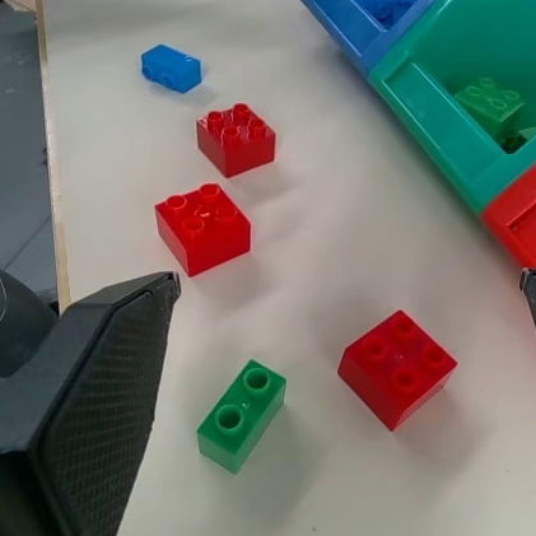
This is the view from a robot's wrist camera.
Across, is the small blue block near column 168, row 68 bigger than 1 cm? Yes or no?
Yes
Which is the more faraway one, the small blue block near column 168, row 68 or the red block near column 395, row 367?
small blue block
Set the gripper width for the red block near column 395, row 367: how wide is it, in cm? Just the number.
3.4
